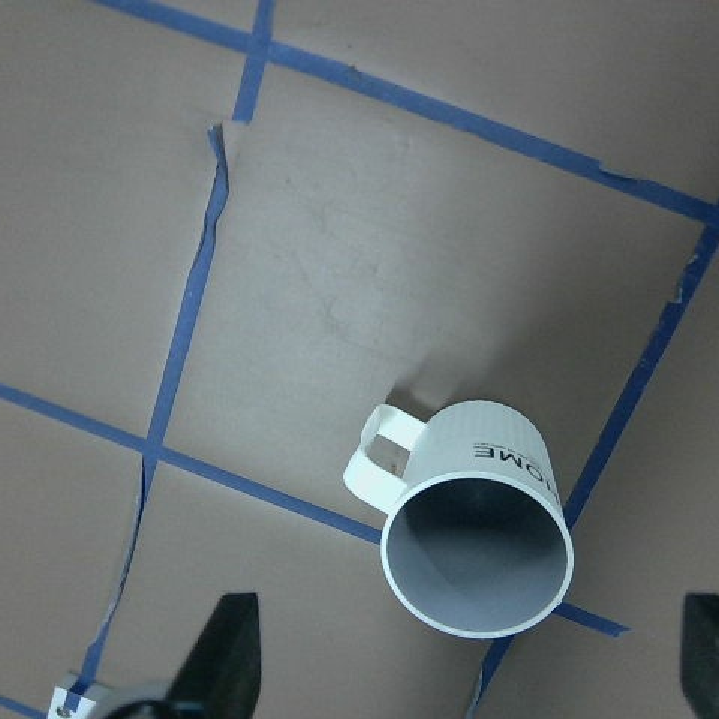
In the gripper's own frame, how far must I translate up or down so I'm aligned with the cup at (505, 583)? 2.5 in down
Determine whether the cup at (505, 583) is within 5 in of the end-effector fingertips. No
